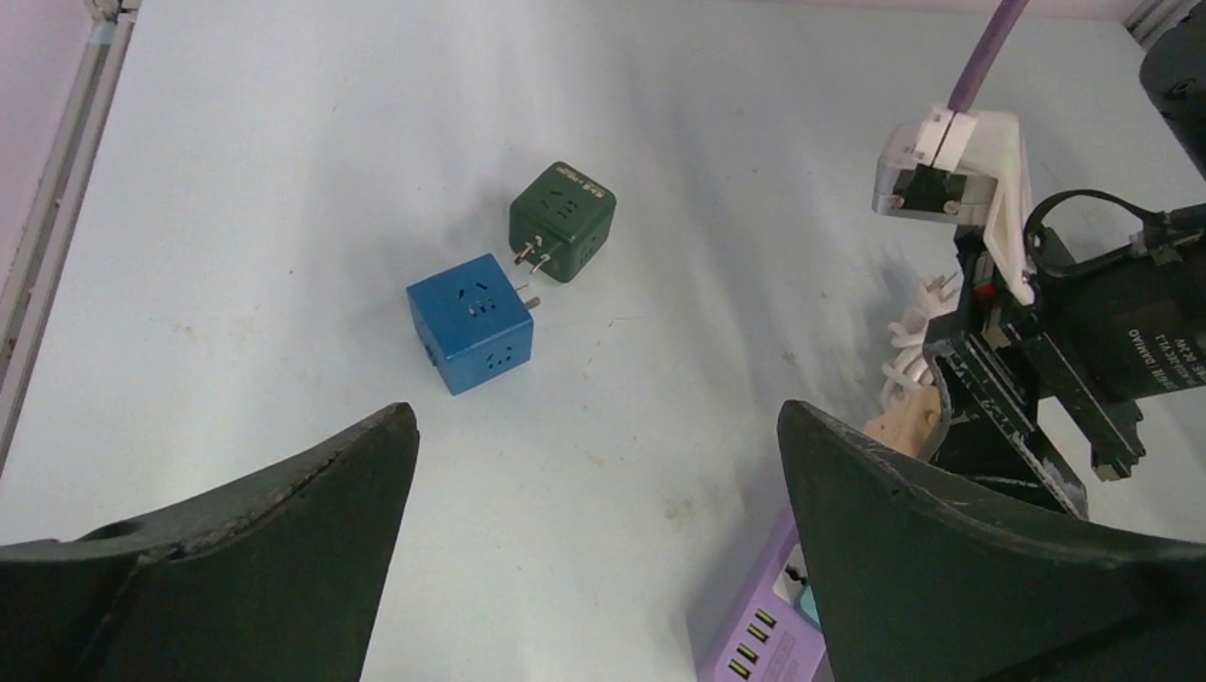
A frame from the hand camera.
In the real world, how wide is the dark green cube in millimetres? Digits only. 68
